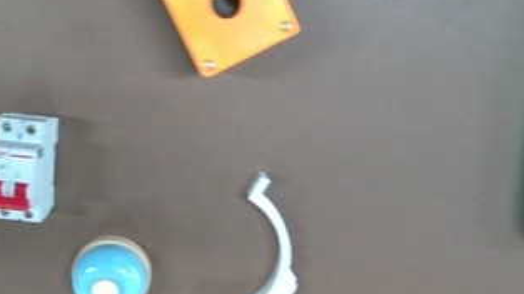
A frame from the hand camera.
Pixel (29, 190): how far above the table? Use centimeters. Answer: Its height is 6.6 cm.
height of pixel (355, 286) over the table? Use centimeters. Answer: It's 0.0 cm up.
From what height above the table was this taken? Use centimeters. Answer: It's 51.2 cm up.
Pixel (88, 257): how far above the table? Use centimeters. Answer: It's 2.3 cm up.
